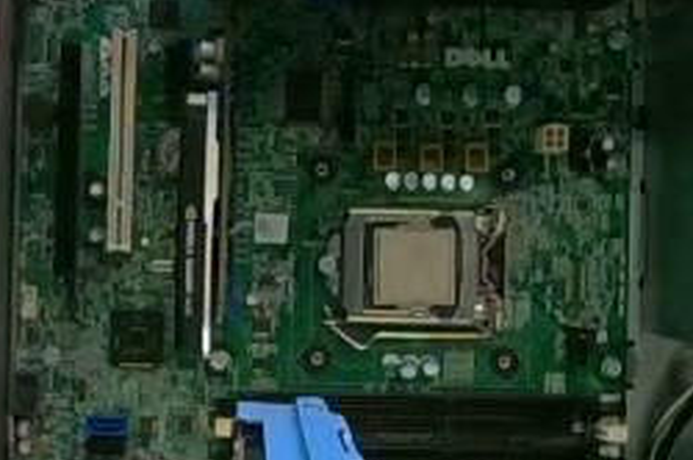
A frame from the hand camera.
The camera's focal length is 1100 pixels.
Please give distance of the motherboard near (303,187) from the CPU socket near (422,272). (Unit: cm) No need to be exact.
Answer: 6 centimeters
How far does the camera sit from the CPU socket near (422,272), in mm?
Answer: 431 millimeters
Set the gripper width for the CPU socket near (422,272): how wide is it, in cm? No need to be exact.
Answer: 6 centimeters
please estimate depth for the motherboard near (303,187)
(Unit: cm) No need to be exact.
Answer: 44 centimeters
